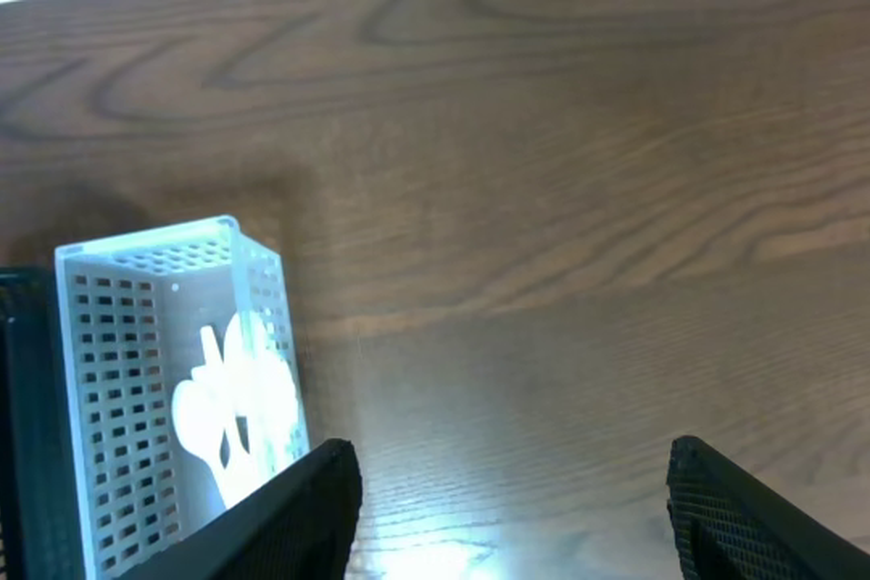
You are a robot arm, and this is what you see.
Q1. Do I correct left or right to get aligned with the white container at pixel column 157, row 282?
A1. left

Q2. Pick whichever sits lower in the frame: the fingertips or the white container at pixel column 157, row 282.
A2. the fingertips

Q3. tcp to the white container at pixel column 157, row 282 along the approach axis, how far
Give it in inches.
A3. 12.2 in

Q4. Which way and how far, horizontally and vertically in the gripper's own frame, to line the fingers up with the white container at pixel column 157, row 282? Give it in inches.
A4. left by 11.1 in, then down by 3.9 in

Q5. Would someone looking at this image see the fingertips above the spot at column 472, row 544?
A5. yes

